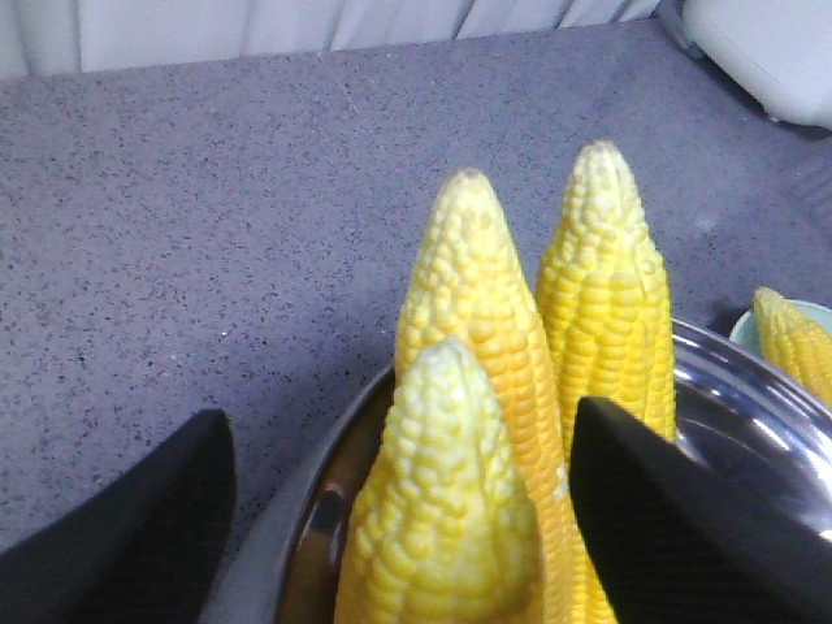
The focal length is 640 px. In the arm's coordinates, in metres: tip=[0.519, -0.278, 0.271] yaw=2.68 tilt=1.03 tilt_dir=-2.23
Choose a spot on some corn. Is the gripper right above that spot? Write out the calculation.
Corn: pixel (469, 293)
Where the gripper would land: (401, 446)
Gap right in the picture ~ 0.019 m
Gap up in the picture ~ 0.041 m
Picture right, in the arm's axes = (cos(yaw), sin(yaw)) = (cos(2.68), sin(2.68)) = (-0.895, 0.445)
Picture up, in the arm's axes = (-sin(yaw), cos(yaw)) = (-0.445, -0.895)
Move = gap right * picture right + gap up * picture up = 0.019 * (-0.895, 0.445) + 0.041 * (-0.445, -0.895) = (-0.035, -0.028) m
New position = tip + move = (0.519, -0.278) + (-0.035, -0.028) = (0.484, -0.306) m
Length of the move = sqrt((-0.035)**2 + (-0.028)**2) = 0.045 m
Lined up (within 0.02 m)? 0.045 >= 0.02, so no
